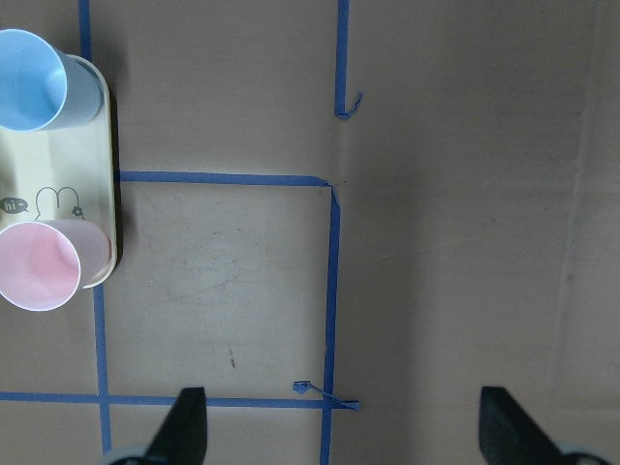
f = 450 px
left or right to line up w/ the pink IKEA cup?
A: left B: right
A
What advance is still needed to bring the fingertips level with the pink IKEA cup?
A: 40 centimeters B: 14 centimeters C: 20 centimeters D: 28 centimeters
D
